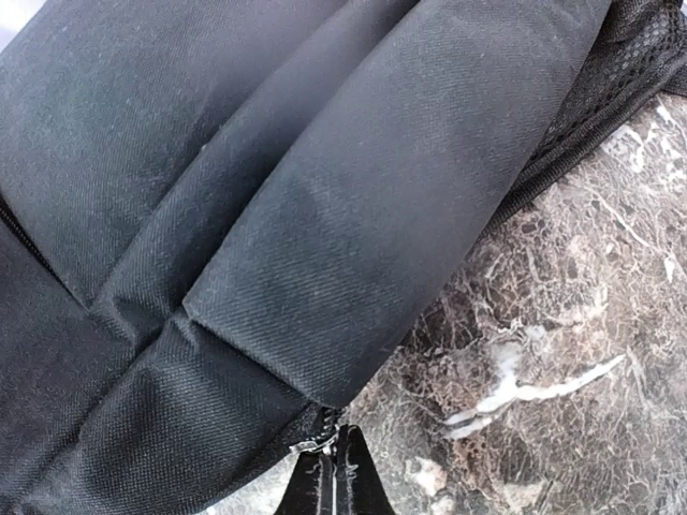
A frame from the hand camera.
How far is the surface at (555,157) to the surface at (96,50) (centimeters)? 16.0 cm
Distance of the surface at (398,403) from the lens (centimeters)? 12.5 cm
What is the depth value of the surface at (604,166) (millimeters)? 119 mm
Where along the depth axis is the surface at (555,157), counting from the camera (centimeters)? 12.1 cm
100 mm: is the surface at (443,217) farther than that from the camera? no
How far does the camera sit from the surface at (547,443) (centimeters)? 10.3 cm
